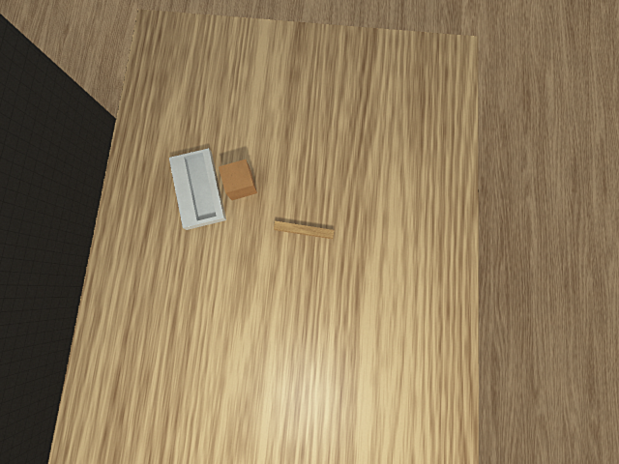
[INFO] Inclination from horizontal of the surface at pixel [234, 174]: 0 degrees
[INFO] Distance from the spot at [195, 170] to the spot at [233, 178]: 0.096 m
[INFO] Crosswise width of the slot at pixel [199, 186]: 0.034 m
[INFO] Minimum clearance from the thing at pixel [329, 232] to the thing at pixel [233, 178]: 0.064 m
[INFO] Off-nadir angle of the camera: 10 degrees
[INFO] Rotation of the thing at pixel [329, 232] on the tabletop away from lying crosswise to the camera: 9 degrees
